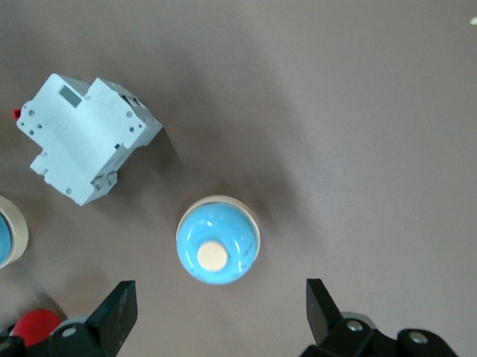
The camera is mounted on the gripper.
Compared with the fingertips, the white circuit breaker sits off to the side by 9 cm to the left.
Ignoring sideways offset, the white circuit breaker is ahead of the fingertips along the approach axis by 3 cm.
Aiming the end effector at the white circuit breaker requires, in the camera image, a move up.
